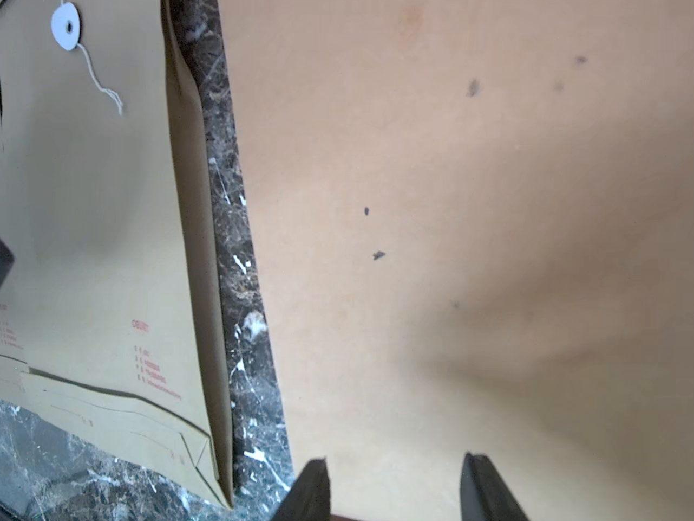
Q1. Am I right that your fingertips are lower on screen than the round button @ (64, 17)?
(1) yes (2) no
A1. 1

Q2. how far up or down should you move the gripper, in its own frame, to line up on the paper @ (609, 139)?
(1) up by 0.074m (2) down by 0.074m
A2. 1

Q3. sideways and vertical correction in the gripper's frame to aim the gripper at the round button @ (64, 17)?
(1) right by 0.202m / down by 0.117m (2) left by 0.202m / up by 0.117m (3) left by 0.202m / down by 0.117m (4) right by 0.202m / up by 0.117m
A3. 2

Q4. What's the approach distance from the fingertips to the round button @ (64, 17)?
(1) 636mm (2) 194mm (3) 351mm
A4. 2

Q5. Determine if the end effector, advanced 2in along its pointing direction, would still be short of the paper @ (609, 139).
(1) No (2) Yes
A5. 1

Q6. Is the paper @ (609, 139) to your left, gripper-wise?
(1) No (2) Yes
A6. 1

